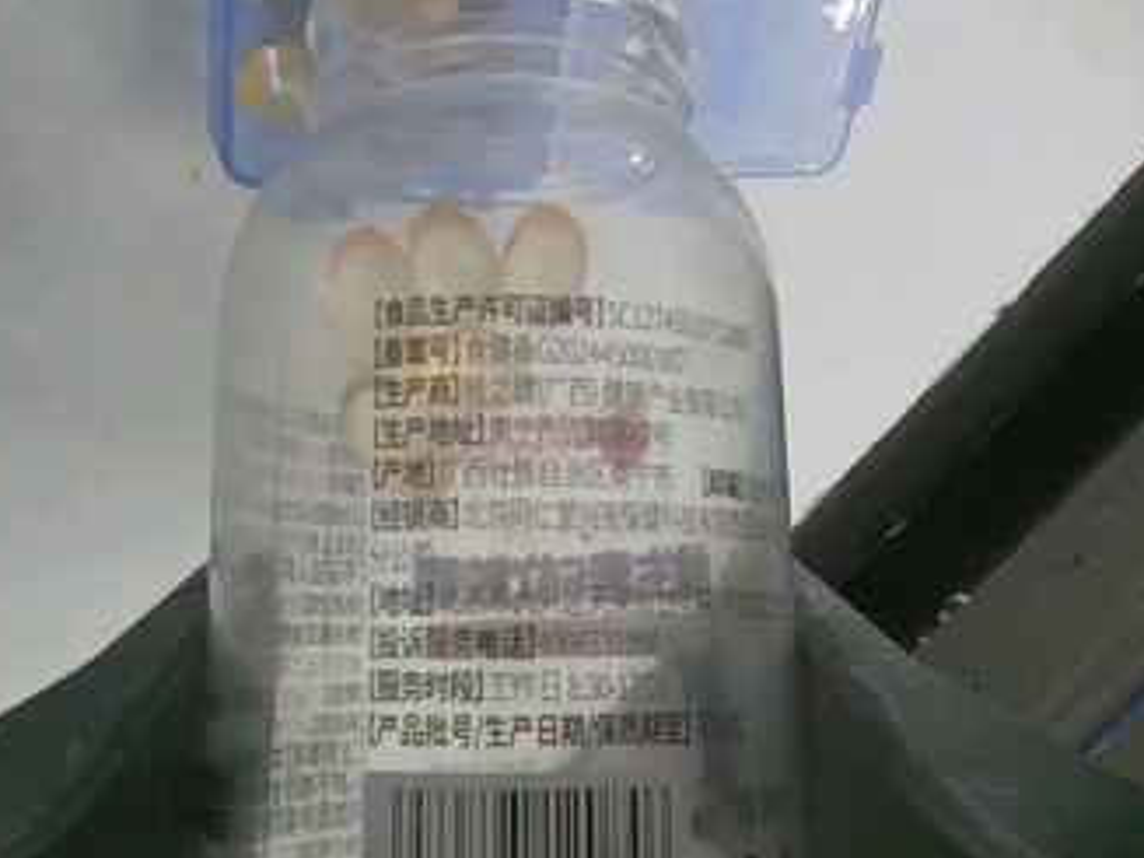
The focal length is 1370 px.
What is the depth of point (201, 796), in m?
0.109
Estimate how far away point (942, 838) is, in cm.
8.1
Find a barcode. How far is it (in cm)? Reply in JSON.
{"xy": [470, 856], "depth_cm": 9.8}
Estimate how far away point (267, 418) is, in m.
0.113
